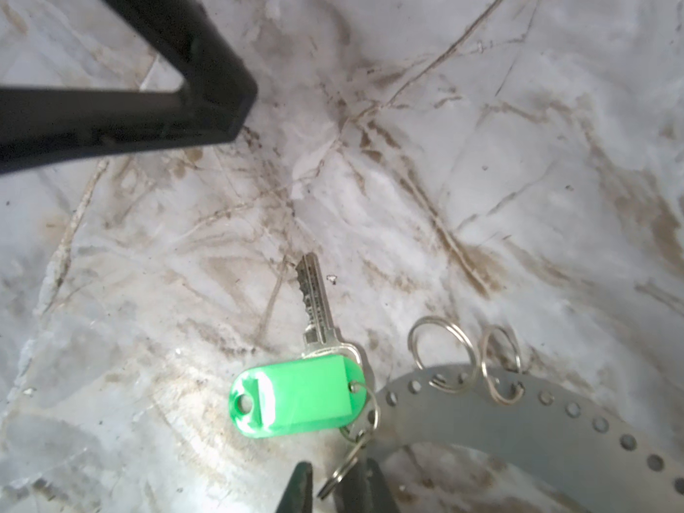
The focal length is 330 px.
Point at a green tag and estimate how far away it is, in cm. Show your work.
Position in the image: (296, 396)
Edge pixels: (229, 409), (364, 385)
Size in pixels = √((364 - 229)² + (409 - 385)²) = 137 px
Physical size ≈ 4.7 cm
Depth = focal length × physical size / size in pixels = 330 × 4.7 / 137 = 11.3 cm
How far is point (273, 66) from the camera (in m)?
0.146
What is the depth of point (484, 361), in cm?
10.9
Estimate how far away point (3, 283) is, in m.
0.142
